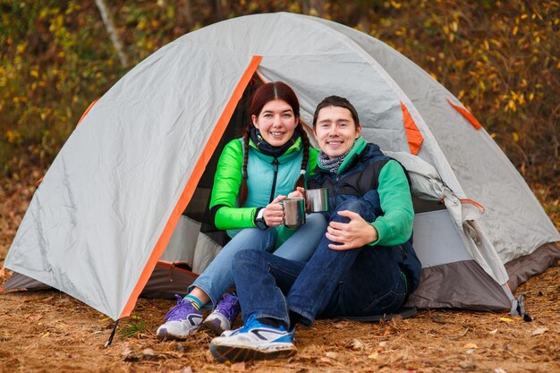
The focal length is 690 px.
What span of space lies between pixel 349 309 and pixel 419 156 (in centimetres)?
101

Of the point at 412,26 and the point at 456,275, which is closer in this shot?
the point at 456,275

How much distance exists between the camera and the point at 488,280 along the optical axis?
149 inches

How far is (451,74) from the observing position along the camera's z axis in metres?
7.22

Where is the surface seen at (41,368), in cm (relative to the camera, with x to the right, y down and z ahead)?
(-105, 80, 302)

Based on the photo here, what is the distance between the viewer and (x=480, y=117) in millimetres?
6961

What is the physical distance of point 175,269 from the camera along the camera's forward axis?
4.30 metres

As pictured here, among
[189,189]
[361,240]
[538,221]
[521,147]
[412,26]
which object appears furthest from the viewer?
[412,26]

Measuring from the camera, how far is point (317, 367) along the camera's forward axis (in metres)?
2.89

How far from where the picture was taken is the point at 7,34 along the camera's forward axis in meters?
10.9

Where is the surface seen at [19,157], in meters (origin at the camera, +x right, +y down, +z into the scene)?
(-3.60, -0.39, 9.47)

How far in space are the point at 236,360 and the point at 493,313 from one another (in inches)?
60.7

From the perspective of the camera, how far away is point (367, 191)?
3.52 metres

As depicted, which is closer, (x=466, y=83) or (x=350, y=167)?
(x=350, y=167)

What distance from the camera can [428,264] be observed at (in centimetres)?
393

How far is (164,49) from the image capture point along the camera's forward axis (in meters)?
4.40

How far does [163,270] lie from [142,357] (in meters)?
1.20

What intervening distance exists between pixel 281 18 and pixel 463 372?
8.54 ft

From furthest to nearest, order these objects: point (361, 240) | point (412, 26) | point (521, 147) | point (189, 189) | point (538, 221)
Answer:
point (412, 26) → point (521, 147) → point (538, 221) → point (189, 189) → point (361, 240)

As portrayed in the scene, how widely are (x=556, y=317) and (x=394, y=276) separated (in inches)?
36.0

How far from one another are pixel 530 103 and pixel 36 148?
20.9ft

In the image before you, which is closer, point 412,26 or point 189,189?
point 189,189

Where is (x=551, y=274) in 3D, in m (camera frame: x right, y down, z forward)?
(1.80, 0.58, 4.55)
